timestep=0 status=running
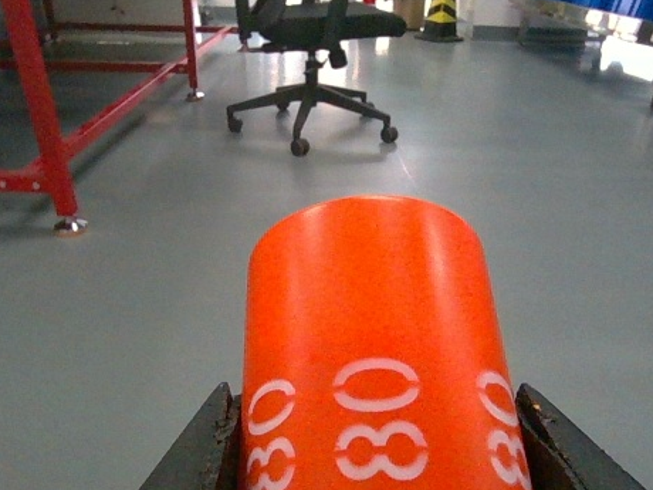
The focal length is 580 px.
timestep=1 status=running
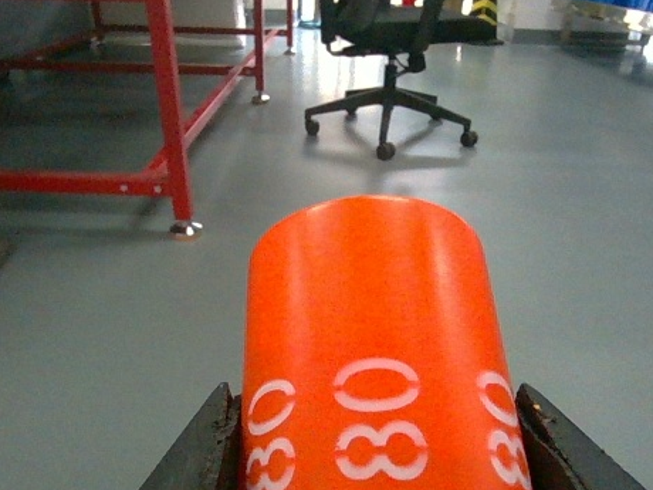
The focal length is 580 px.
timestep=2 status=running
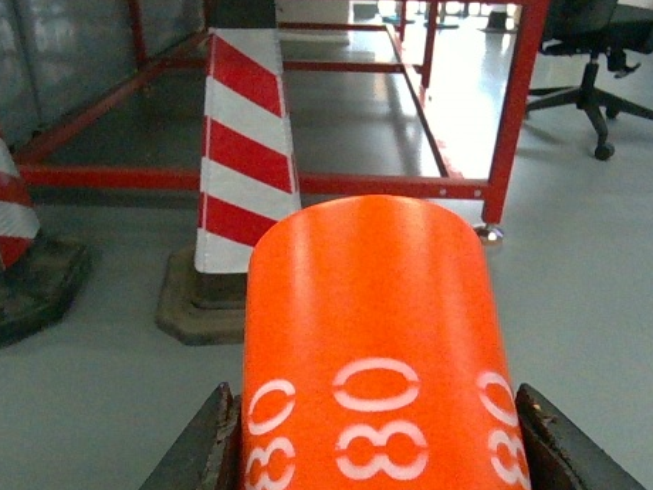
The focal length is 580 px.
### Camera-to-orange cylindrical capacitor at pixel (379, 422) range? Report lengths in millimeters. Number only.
70

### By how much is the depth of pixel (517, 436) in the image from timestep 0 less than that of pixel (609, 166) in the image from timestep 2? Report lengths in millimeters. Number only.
1827

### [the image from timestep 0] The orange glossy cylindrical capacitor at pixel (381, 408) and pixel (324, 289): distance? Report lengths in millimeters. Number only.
20

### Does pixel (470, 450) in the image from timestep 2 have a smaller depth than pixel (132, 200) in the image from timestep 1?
yes

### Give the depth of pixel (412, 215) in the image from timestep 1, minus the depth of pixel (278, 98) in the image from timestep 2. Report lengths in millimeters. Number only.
-865

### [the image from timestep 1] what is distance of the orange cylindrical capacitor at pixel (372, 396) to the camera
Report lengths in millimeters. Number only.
72

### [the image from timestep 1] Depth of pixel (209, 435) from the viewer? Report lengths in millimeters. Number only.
74

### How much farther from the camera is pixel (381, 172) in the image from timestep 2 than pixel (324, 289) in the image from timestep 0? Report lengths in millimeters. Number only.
1711

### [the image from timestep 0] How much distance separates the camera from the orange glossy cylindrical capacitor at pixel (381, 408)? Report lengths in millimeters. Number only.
74

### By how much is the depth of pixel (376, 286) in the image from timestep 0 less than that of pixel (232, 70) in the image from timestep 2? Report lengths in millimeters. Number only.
845

